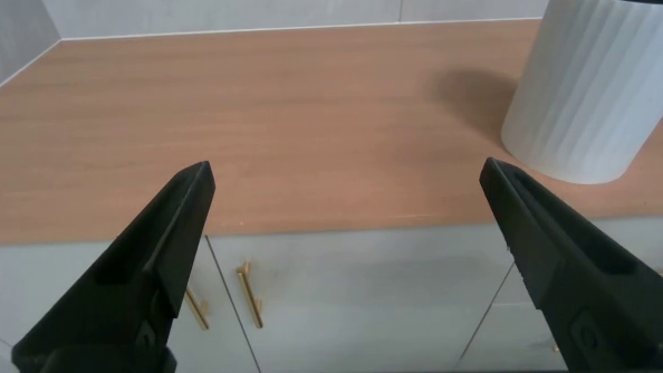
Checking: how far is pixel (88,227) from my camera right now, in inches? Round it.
~16 inches.

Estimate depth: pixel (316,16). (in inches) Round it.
~32 inches.

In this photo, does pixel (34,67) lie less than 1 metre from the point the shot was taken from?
Yes.

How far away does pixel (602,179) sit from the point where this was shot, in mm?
~439 millimetres.

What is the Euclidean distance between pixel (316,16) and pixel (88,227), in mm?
~652 millimetres.

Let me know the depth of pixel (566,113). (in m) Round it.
~0.40 metres.

